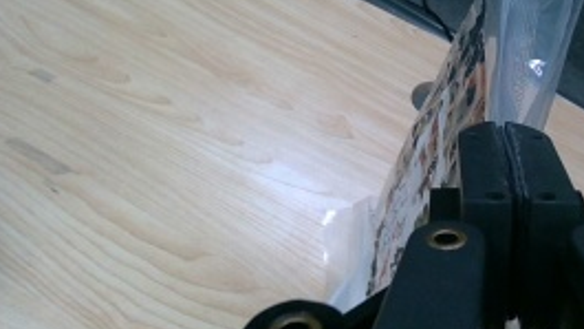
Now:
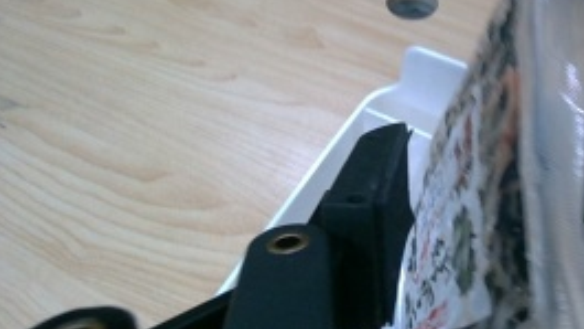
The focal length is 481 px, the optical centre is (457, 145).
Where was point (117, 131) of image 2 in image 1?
[162, 206]
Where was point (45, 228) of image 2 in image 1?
[93, 300]
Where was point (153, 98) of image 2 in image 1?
[195, 174]
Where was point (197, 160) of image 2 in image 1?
[234, 242]
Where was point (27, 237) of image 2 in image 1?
[77, 307]
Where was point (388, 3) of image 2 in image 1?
[413, 97]
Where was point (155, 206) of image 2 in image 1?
[195, 286]
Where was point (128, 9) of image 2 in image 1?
[174, 79]
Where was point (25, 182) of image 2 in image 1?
[75, 251]
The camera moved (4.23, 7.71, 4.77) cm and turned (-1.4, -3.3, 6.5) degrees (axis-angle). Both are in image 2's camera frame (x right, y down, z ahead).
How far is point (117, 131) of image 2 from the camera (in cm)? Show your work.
Same point in image 1: (162, 206)
Lens distortion: small
Without the rotation = (162, 206) rotated by (1.4, 3.3, -6.5) degrees = (207, 223)
Parallax in y = 223 - 131 = 92 px
Pixels from centre = 223 - 145 = 78 px
Depth = (focal length * move down - pixels from centre * move ahead) / parallax = (481 * 7.71 - 78 * 4.77) / 92 = (3708.51 - 372.06) / 92 = 3336.45 / 92 = 36.3 cm
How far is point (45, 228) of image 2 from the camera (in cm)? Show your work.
Same point in image 1: (93, 300)
Lens distortion: small
Without the rotation = (93, 300) rotated by (1.4, 3.3, -6.5) degrees = (155, 318)
Parallax in x = 155 - 45 = 110 px
Pixels from centre = 155 - 457 = -302 px
Depth = (focal length * move right - pixels from centre * move ahead) / parallax = (481 * 4.23 - (-302) * 4.77) / 110 = (2034.63 - (-1440.54)) / 110 = 3475.17 / 110 = 31.6 cm
